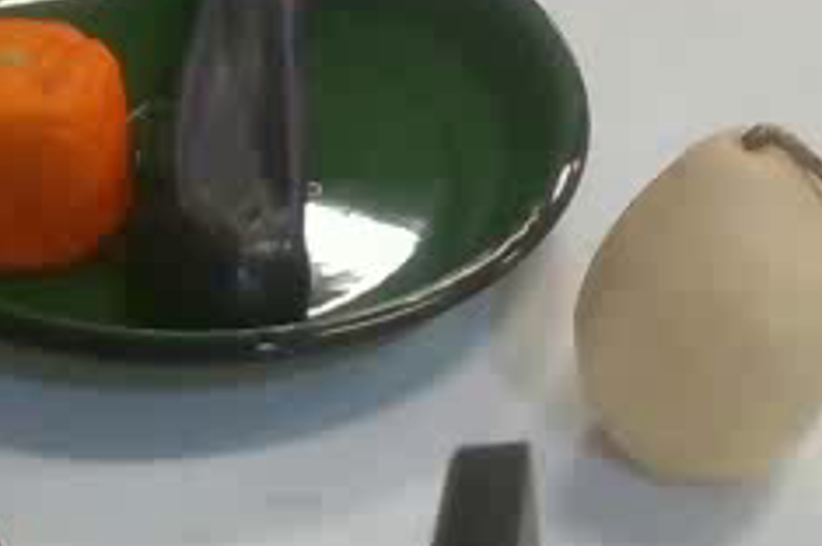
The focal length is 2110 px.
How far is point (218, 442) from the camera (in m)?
0.531
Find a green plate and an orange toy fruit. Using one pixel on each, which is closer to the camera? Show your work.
Green plate: pixel (442, 78), depth: about 65.3 cm
Orange toy fruit: pixel (15, 176), depth: about 55.1 cm
Comparison: 55.1 < 65.3
Closer: orange toy fruit
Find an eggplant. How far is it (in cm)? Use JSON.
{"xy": [218, 236], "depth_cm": 53.7}
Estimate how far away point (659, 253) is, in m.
0.513
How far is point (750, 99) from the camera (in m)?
0.691
